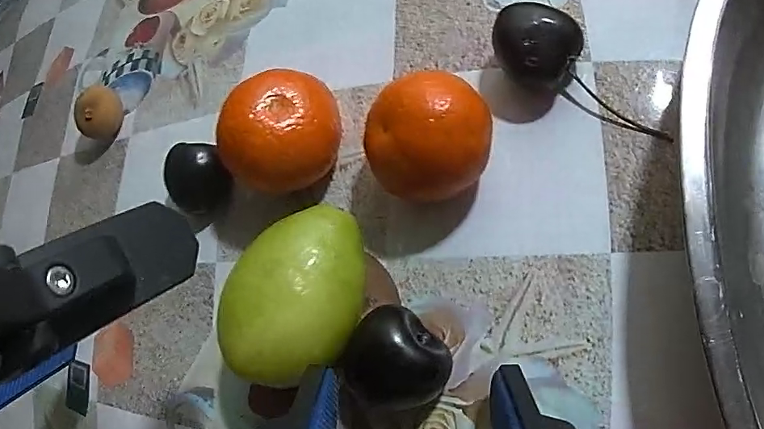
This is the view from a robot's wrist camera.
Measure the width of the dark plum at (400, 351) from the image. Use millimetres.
27 millimetres

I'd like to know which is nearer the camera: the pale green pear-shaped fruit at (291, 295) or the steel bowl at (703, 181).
The steel bowl

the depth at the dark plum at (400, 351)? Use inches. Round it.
5 inches

